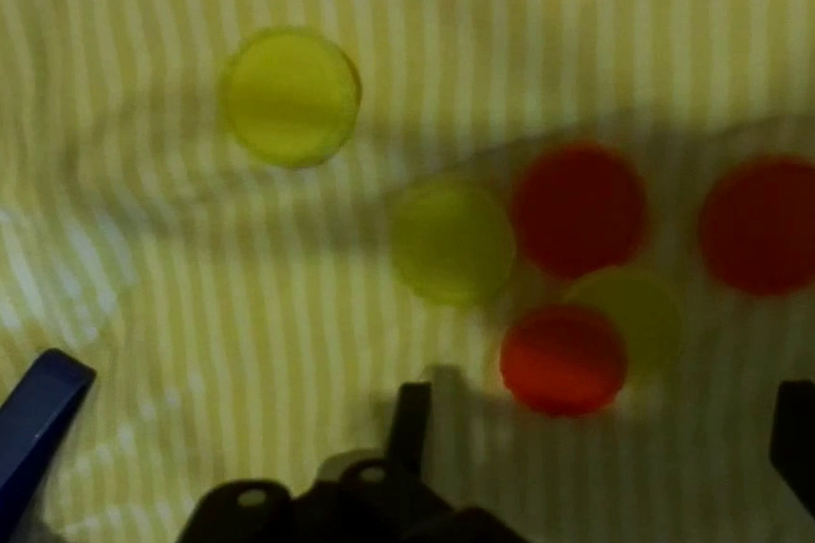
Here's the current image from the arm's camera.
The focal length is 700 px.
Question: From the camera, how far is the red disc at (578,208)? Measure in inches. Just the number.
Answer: 6.6

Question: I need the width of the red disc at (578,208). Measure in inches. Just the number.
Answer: 1.3

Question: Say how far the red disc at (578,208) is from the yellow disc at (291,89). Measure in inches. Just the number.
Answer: 2.9

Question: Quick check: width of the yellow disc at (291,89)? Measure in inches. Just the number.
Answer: 1.3

